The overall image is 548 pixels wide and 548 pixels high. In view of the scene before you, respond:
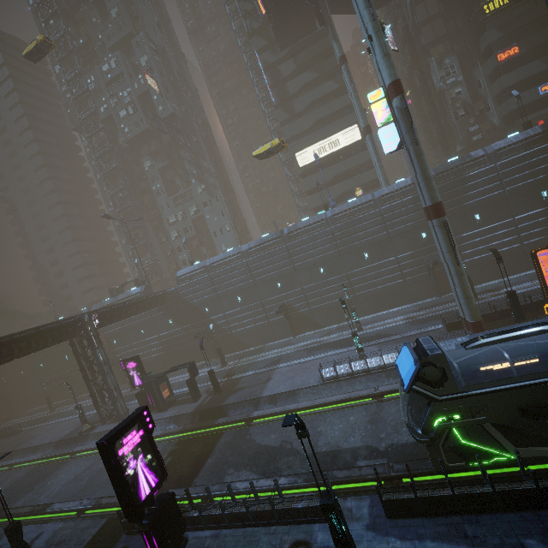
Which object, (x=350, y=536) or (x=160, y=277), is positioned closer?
(x=350, y=536)

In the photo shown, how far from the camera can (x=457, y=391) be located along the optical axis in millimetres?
10148

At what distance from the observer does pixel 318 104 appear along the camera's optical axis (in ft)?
146

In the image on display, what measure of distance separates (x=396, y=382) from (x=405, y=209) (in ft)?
66.8

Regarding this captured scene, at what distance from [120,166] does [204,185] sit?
17825 millimetres

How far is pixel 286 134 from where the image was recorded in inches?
1774

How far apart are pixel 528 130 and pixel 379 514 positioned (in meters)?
37.5

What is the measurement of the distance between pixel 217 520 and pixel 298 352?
19.2 metres

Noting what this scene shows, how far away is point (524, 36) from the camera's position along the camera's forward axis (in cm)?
3441

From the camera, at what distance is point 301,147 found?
147 ft

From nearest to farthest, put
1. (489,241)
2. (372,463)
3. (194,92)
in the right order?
1. (372,463)
2. (489,241)
3. (194,92)

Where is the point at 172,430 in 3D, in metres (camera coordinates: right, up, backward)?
(-8.78, -13.53, -23.72)

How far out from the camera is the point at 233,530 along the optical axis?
1173 centimetres

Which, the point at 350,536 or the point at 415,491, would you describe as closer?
the point at 350,536

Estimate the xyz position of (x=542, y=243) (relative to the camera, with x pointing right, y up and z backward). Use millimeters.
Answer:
(27967, 3167, -28547)

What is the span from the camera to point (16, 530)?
13.5m

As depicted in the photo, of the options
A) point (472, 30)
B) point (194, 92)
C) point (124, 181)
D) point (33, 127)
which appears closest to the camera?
point (472, 30)

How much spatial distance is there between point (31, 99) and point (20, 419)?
69.6 m

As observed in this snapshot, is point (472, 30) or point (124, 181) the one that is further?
point (124, 181)

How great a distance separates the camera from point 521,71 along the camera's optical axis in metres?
34.7

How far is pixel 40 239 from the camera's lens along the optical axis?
65.8 meters

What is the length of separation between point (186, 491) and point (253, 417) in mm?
8298

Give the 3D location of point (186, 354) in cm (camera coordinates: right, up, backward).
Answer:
(-1351, -1246, -4219)
